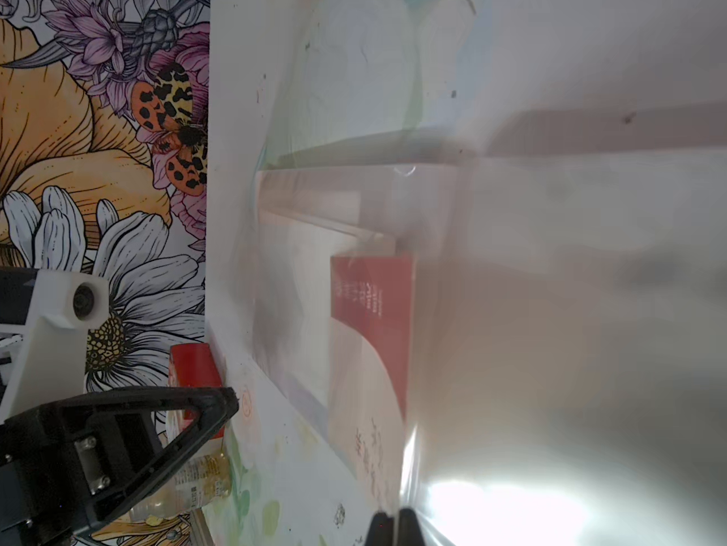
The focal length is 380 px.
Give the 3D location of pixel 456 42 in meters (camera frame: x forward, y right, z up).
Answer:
(0.159, 0.038, 0.085)

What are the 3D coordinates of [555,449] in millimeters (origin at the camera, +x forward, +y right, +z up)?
(108, 59, -50)

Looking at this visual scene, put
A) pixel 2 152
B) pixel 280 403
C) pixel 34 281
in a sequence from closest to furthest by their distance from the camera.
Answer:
pixel 34 281
pixel 280 403
pixel 2 152

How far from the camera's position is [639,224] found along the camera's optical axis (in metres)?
0.090

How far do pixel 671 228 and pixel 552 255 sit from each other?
0.029 m

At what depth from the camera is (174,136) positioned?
557 mm

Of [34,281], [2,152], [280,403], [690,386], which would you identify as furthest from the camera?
[2,152]

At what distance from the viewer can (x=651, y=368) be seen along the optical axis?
88 millimetres

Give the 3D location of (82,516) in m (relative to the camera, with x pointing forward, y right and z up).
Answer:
(0.203, -0.148, -0.121)

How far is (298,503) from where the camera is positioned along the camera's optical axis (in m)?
0.285

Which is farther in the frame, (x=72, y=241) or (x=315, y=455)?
(x=72, y=241)

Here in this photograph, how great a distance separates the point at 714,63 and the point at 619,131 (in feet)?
0.071

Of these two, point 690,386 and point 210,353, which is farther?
point 210,353

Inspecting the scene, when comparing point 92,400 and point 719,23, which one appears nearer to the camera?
point 719,23

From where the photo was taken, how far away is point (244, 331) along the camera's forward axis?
387 mm

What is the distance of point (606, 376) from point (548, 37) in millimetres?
100

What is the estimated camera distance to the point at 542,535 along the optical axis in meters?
0.111

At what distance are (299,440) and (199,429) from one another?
0.264 feet

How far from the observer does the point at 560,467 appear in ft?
0.350

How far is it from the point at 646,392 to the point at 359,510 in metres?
0.180

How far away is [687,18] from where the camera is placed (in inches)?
3.64

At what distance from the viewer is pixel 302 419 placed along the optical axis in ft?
0.901
